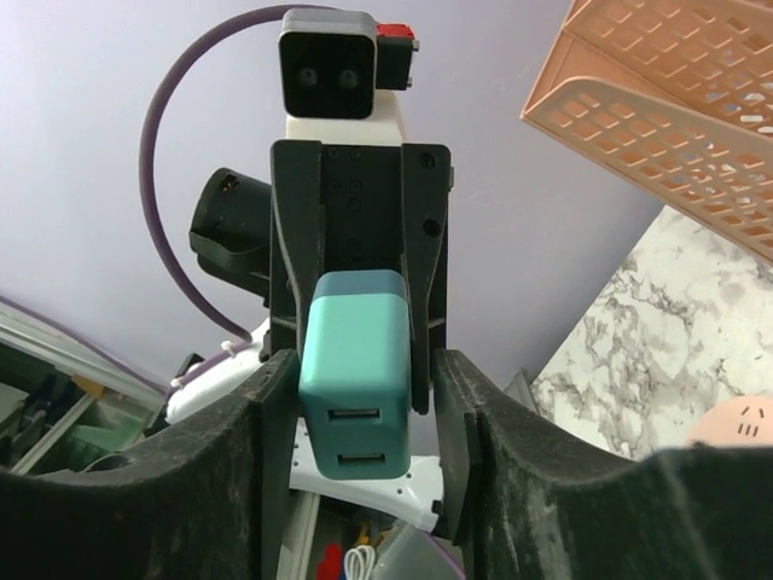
In 3D, how far are the fingertips from the teal plug seen at (355, 363)? Measure in inches. Just the number. -> 1.1
